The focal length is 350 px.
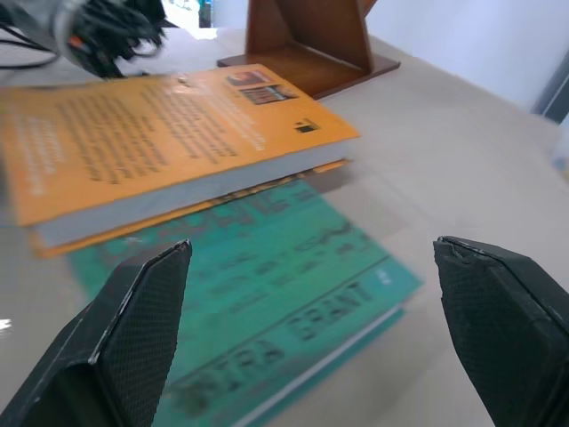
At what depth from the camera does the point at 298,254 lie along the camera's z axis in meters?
0.202

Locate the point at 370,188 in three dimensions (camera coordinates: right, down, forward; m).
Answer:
(0.082, -0.023, 0.313)

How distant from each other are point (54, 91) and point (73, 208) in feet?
0.493

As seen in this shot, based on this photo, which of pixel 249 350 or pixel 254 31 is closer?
pixel 249 350

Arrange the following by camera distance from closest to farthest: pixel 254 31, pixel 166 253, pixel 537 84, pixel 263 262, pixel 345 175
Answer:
pixel 166 253
pixel 263 262
pixel 345 175
pixel 254 31
pixel 537 84

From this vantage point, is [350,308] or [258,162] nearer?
[350,308]

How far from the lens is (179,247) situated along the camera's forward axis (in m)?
0.095

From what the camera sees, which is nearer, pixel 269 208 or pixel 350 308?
pixel 350 308

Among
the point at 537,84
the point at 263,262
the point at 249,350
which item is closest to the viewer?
the point at 249,350

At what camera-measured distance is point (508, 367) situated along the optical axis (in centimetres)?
6.6

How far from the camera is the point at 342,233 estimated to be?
219mm

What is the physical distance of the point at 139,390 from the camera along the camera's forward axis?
0.215ft

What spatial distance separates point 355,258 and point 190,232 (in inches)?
3.82

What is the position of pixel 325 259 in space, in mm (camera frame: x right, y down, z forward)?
(27, 26, 202)

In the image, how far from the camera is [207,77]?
0.335m

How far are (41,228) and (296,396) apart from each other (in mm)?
153

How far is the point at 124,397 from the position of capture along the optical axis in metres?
0.061

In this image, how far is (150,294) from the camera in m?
0.072

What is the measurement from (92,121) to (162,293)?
21.6 centimetres

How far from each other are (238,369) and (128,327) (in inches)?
3.84

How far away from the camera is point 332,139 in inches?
10.92

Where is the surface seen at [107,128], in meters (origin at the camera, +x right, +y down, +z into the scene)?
(-0.119, -0.060, 0.243)

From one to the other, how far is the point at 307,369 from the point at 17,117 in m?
0.251
